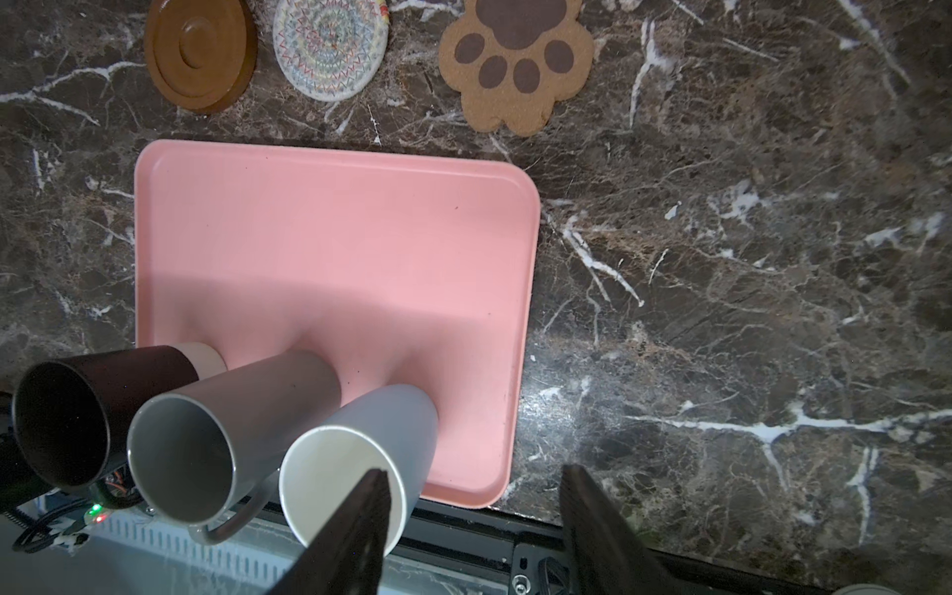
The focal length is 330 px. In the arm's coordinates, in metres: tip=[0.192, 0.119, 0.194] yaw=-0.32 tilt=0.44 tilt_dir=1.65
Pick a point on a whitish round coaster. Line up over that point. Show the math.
Whitish round coaster: pixel (328, 33)
Going straight down, the gripper lands at: (516, 347)
Error right in the picture ≈ -0.159 m
Error up in the picture ≈ 0.243 m
Picture right, in the arm's axes = (cos(yaw), sin(yaw)) = (cos(-0.32), sin(-0.32)) = (0.949, -0.315)
Picture up, in the arm's axes = (-sin(yaw), cos(yaw)) = (0.315, 0.949)
Move = error right × picture right + error up × picture up = -0.159 × (0.949, -0.315) + 0.243 × (0.315, 0.949) = (-0.074, 0.281) m
Goal = tip + move = (0.192, 0.119) + (-0.074, 0.281) = (0.118, 0.400) m
Distance to move = √((-0.074)² + 0.281²) = 0.291 m
Lined up before moving (within 0.02 m)? 0.291 ≥ 0.02, so no
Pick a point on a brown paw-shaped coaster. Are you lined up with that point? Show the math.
Brown paw-shaped coaster: pixel (517, 50)
Going straight down, the gripper lands at: (516, 347)
Error right in the picture ≈ -0.002 m
Error up in the picture ≈ 0.215 m
Picture right, in the arm's axes = (cos(yaw), sin(yaw)) = (cos(-0.32), sin(-0.32)) = (0.949, -0.315)
Picture up, in the arm's axes = (-sin(yaw), cos(yaw)) = (0.315, 0.949)
Move = error right × picture right + error up × picture up = -0.002 × (0.949, -0.315) + 0.215 × (0.315, 0.949) = (0.066, 0.205) m
Goal = tip + move = (0.192, 0.119) + (0.066, 0.205) = (0.258, 0.324) m
Distance to move = √(0.066² + 0.205²) = 0.215 m
Lined up (within 0.02 m)? 0.215 ≥ 0.02, so no
